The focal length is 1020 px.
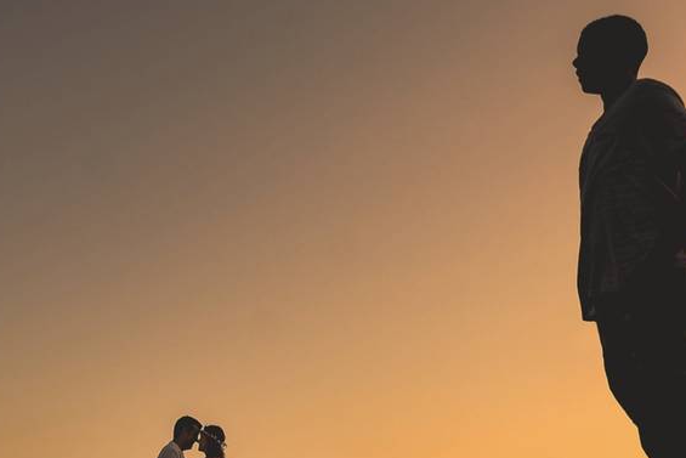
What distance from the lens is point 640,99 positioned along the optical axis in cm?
490

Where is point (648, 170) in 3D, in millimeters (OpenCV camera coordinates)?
(1454, -277, 4795)

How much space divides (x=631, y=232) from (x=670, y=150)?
429 millimetres

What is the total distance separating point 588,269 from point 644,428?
815 millimetres

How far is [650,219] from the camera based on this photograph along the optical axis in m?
4.70

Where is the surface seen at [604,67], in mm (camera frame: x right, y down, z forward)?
(1350, -835, 5244)

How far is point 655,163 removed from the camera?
189 inches

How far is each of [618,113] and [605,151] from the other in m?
0.20

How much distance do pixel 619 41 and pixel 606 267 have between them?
4.09 feet

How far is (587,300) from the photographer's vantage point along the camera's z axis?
16.2 feet

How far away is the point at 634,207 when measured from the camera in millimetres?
4757

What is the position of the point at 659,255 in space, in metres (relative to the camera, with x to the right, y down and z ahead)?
(1.44, 0.12, 4.56)

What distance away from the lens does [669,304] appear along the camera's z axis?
15.1ft

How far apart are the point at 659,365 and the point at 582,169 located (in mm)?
1130

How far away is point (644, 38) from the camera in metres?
5.28

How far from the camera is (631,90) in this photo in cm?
498

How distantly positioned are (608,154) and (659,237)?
21.4 inches

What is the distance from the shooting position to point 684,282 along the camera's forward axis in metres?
4.60
